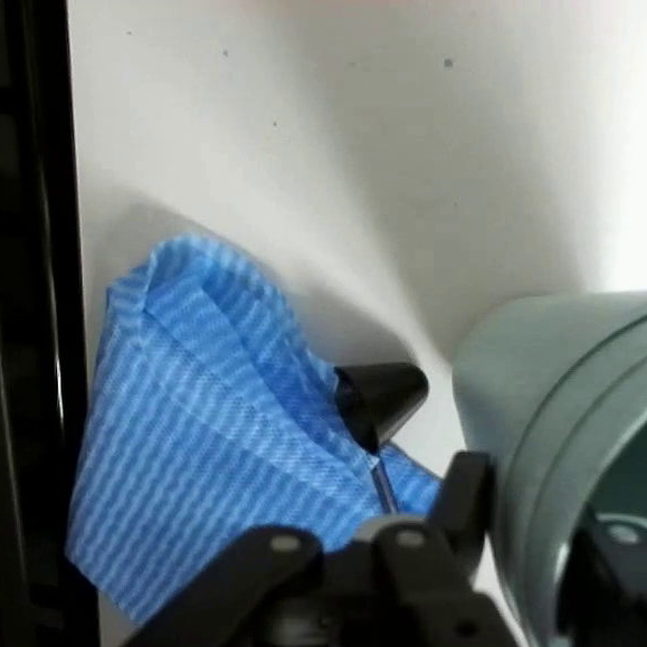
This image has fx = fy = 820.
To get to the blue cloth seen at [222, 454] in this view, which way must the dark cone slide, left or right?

left

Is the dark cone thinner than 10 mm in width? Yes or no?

No.

